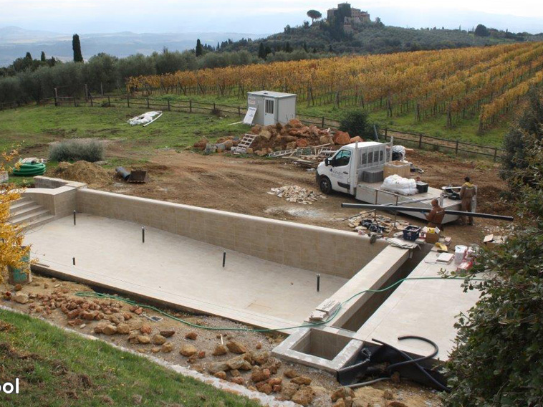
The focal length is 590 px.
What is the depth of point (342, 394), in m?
8.430
